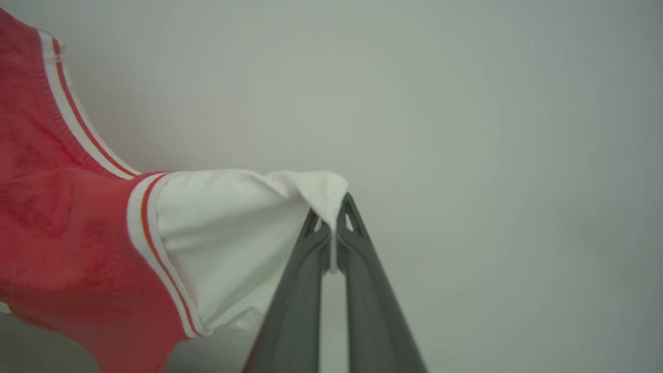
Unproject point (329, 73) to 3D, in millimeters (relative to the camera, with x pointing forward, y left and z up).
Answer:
(259, 1, 112)

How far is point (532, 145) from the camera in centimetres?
26.1

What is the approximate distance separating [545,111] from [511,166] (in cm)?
6.2

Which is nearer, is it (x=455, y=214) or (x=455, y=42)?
(x=455, y=42)

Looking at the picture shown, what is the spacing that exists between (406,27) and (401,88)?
56 mm

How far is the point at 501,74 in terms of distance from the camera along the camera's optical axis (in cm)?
24.5

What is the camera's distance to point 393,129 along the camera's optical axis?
26.8 cm

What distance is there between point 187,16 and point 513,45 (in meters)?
0.319

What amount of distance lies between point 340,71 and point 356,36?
0.118 feet

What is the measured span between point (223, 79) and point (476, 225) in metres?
0.324

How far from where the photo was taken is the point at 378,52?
251 millimetres

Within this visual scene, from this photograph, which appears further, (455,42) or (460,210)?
(460,210)

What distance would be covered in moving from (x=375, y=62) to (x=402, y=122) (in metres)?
0.065

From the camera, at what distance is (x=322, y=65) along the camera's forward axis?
25.8cm

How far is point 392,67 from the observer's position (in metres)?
0.254

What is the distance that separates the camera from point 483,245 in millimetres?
298

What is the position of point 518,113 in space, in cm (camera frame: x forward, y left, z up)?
(25.4, -19.3, 7.1)

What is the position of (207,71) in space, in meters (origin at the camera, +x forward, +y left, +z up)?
(0.261, 0.126, 0.115)

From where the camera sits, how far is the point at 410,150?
0.893 feet

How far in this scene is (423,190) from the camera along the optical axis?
0.282m
